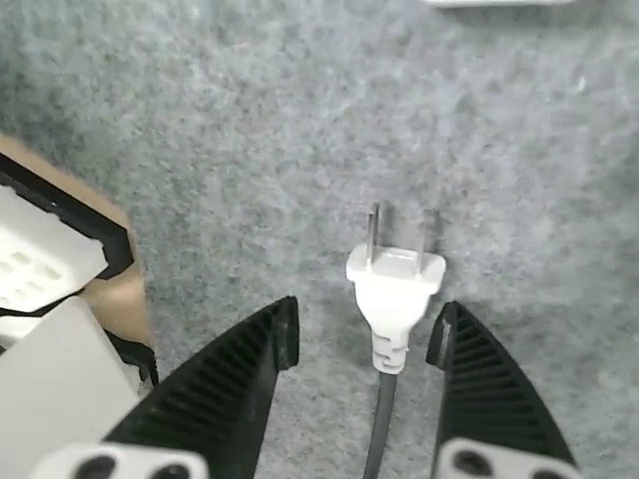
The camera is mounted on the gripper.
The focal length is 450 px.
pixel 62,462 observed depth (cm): 7.1
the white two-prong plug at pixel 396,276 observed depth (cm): 11.7
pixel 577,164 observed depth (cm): 10.2
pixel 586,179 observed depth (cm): 10.3
